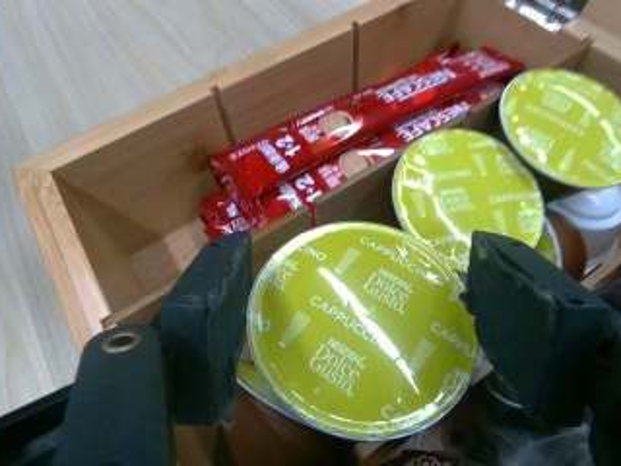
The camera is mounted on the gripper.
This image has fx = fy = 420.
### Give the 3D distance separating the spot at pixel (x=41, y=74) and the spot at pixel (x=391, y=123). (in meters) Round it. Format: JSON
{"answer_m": 0.27}

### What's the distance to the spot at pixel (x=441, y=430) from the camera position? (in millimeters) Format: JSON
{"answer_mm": 140}

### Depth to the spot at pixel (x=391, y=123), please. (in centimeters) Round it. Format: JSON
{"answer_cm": 18}

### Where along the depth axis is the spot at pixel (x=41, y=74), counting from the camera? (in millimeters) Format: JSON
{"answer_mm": 304}

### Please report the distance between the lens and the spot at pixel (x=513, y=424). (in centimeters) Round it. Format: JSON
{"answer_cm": 13}

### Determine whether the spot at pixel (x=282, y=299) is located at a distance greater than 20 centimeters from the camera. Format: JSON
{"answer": false}

